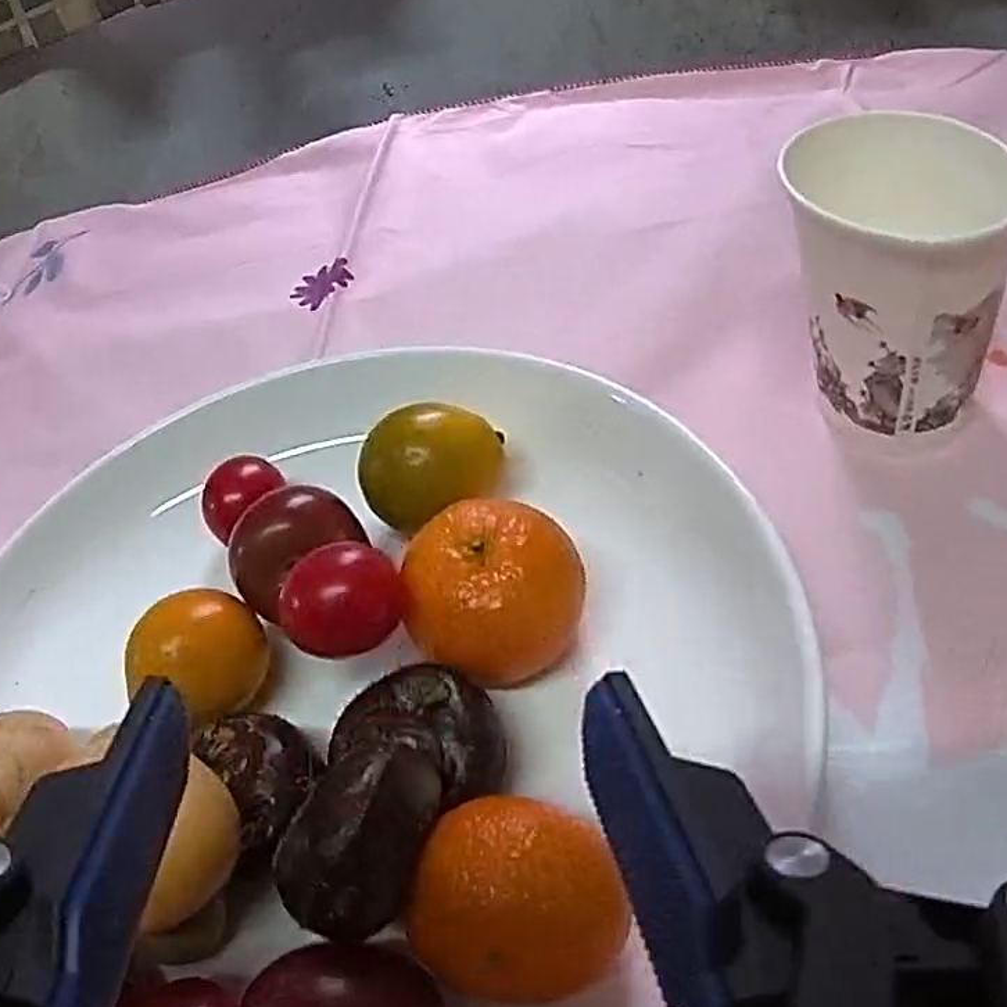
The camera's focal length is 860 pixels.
### Is the paper cup's pixel column index in the image higher than the small red tomato at pixel (343, 595)'s?
a) yes
b) no
a) yes

### From the camera's view, does putting your hand on the right side of the small red tomato at pixel (343, 595) and pushing move the small red tomato at pixel (343, 595) toward the paper cup?
a) no
b) yes
a) no

### If pixels are streamed from the bottom row upward, does the paper cup arrive after the small red tomato at pixel (343, 595)?
a) no
b) yes
b) yes

